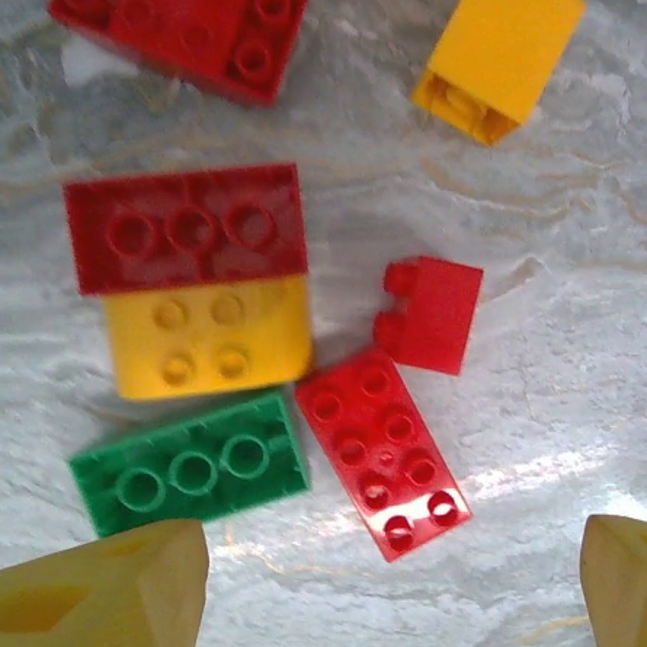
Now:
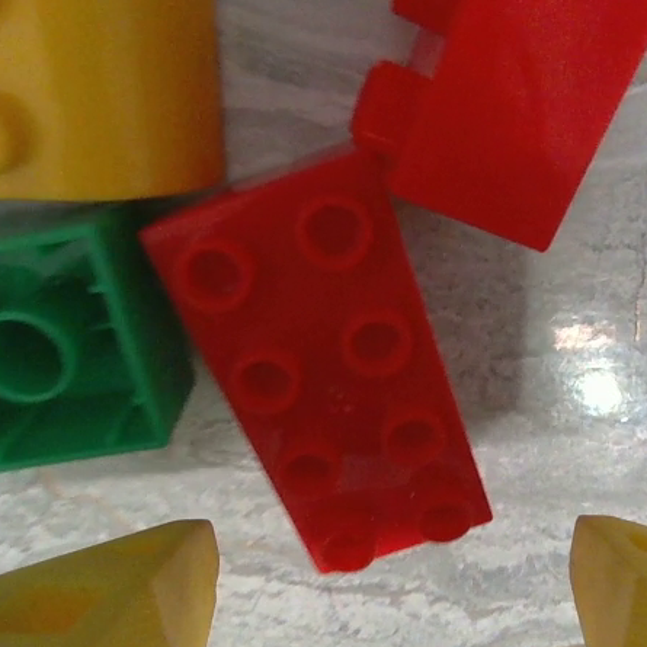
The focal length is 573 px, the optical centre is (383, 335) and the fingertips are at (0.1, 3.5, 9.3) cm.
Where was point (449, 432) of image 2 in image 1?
[443, 471]
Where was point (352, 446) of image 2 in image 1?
[396, 482]
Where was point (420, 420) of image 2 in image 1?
[427, 465]
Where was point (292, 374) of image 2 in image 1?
[364, 447]
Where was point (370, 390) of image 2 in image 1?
[400, 452]
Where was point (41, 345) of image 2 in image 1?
[254, 450]
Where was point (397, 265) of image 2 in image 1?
[404, 393]
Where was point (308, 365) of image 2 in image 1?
[371, 443]
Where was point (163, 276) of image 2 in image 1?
[306, 411]
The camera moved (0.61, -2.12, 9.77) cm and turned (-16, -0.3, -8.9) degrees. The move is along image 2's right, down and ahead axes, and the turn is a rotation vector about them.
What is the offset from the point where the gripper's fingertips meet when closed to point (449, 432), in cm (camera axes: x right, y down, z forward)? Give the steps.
Match in image 1: (443, 471)
Lens distortion: small
Corrected for the turn = (443, 471) rotated by (16, 0.3, 8.9) degrees = (435, 317)
Parallax in y = 317 - 432 = -115 px
Pixels from centre = 317 - 335 = -18 px
Depth = (focal length × move down - pixels from centre × move ahead) / parallax = (573 × (-2.12) - (-18) × 9.77) / (-115) = (-1214.76 - (-175.86)) / (-115) = -1038.9 / (-115) = 9.0 cm
Right of the camera = (x - centre x) × depth / focal length = (449 - 383) × 9.0 / 573 = 1.0 cm
Down from the camera = (y - centre y) × depth / focal length = (432 - 335) × 9.0 / 573 = 1.5 cm
From the fingertips = (right, down, depth) - fingertips = (1.0, 1.5, 9.0) - (0.1, 3.5, 9.3) = (0.9, -2.0, -0.3) cm
Between the fingers? no
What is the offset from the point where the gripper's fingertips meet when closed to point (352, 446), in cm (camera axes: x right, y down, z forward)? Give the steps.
Match in image 1: (396, 482)
Lens distortion: small
Corrected for the turn = (396, 482) rotated by (16, 0.3, 8.9) degrees = (389, 320)
Parallax in y = 320 - 446 = -126 px
Pixels from centre = 320 - 335 = -15 px
Depth = (focal length × move down - pixels from centre × move ahead) / parallax = (573 × (-2.12) - (-15) × 9.77) / (-126) = (-1214.76 - (-146.55)) / (-126) = -1068.21 / (-126) = 8.5 cm
Right of the camera = (x - centre x) × depth / focal length = (352 - 383) × 8.5 / 573 = -0.5 cm
Down from the camera = (y - centre y) × depth / focal length = (446 - 335) × 8.5 / 573 = 1.6 cm
From the fingertips = (right, down, depth) - fingertips = (-0.5, 1.6, 8.5) - (0.1, 3.5, 9.3) = (-0.6, -1.9, -0.8) cm
Between the fingers? no
